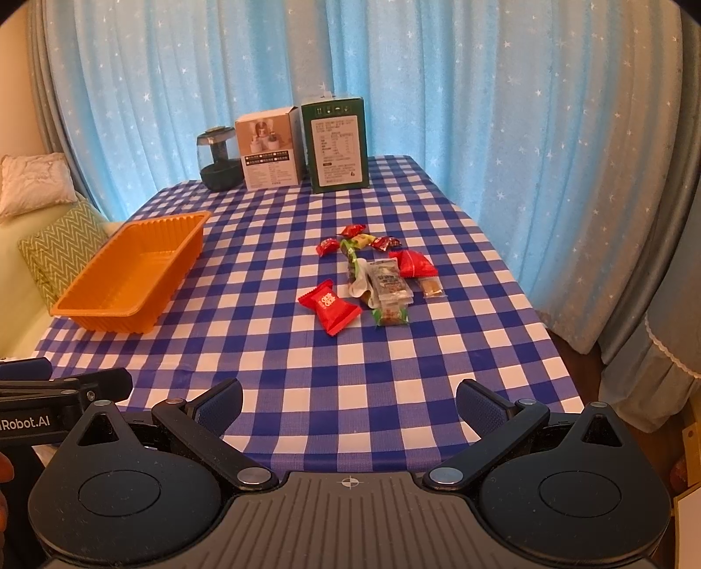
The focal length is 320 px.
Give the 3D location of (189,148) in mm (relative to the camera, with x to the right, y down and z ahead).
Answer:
(-606, -582, 1027)

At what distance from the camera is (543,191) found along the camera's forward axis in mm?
864

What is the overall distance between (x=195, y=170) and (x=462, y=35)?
103.8 cm

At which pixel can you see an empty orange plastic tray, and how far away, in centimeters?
[88,301], 42.2 centimeters

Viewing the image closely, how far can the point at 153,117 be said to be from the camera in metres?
0.930

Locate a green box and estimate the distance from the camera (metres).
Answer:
[336,145], 0.621 metres

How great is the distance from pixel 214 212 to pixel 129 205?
1.001 m

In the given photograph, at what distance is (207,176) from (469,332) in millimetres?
735

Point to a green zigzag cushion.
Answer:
[57,254]

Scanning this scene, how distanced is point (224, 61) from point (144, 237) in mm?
677

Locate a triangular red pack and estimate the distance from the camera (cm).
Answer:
[414,263], 42.1 cm

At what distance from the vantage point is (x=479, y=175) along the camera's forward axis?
0.907 meters

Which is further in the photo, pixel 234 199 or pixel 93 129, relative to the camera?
pixel 93 129

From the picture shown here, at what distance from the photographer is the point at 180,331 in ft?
1.303

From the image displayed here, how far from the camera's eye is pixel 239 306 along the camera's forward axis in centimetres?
42.7

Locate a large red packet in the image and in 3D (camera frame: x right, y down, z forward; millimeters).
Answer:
(331,306), at (-22, 5, 379)

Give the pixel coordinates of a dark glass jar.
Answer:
(218, 159)

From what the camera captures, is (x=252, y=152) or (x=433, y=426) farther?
(x=252, y=152)

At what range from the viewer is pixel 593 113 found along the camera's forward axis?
662mm

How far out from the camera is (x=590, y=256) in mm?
981

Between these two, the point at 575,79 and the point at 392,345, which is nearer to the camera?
the point at 392,345

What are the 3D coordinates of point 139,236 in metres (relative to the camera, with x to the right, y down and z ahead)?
(-0.421, -0.133, 0.547)

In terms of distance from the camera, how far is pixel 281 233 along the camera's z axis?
567 millimetres
